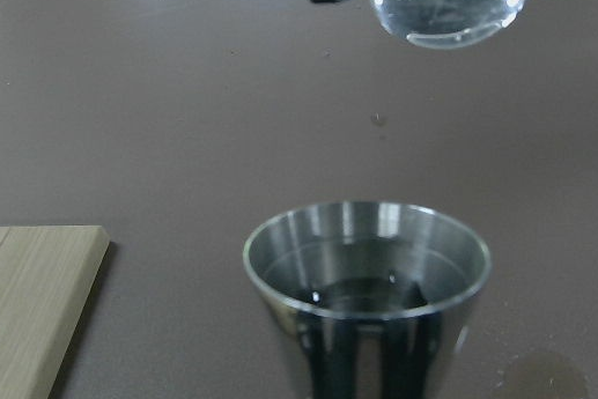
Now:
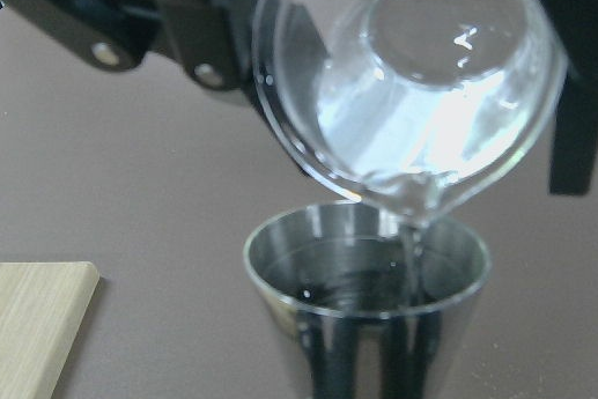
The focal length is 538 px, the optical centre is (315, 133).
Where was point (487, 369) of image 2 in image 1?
[498, 326]
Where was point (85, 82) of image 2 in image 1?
[87, 54]
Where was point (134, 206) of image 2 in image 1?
[142, 173]
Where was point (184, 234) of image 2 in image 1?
[193, 199]
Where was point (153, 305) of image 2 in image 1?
[163, 268]
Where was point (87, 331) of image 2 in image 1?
[98, 293]
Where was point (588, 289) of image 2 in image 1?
[596, 250]
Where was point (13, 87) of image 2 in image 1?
[15, 58]
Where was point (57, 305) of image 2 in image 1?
[68, 267]
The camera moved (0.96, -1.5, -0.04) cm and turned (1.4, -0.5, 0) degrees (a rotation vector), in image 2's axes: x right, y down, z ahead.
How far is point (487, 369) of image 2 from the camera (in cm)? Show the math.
Same point in image 1: (498, 326)
Lens distortion: small
Corrected for the turn = (498, 326) rotated by (-1.4, 0.5, 0) degrees = (505, 342)
Shift in y = 342 - 369 = -27 px
Pixels from centre = 342 - 133 = 209 px
Depth = (focal length × move down - pixels from centre × move ahead) / shift = (538 × (-1.5) - 209 × (-0.04)) / (-27) = (-807 - (-8.36)) / (-27) = -798.64 / (-27) = 29.6 cm
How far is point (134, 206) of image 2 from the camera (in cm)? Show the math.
Same point in image 1: (142, 173)
Lens distortion: small
Corrected for the turn = (142, 173) rotated by (-1.4, 0.5, 0) degrees = (147, 186)
Shift in y = 186 - 206 = -20 px
Pixels from centre = 186 - 133 = 53 px
Depth = (focal length × move down - pixels from centre × move ahead) / shift = (538 × (-1.5) - 53 × (-0.04)) / (-20) = (-807 - (-2.12)) / (-20) = -804.88 / (-20) = 40.2 cm
